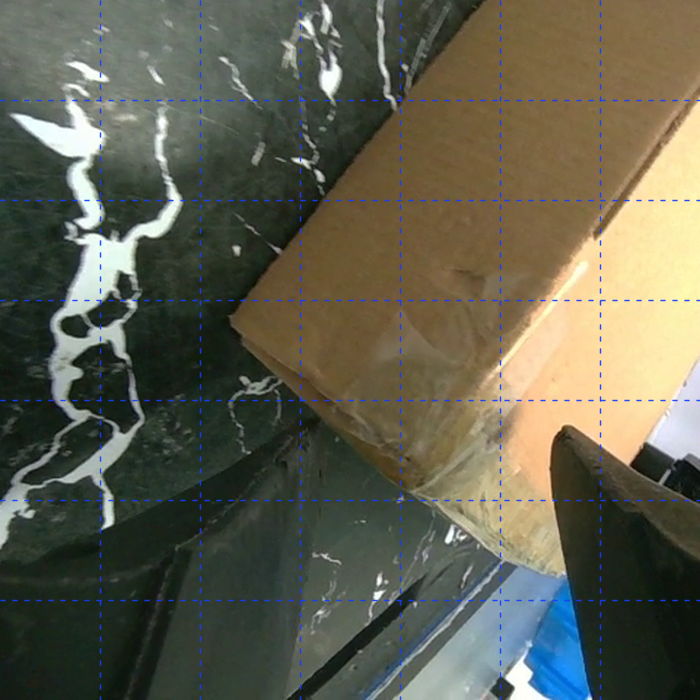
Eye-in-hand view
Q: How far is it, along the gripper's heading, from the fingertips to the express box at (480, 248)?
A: ~2.2 centimeters
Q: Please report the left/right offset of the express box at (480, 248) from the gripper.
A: Right 1.0 centimeters
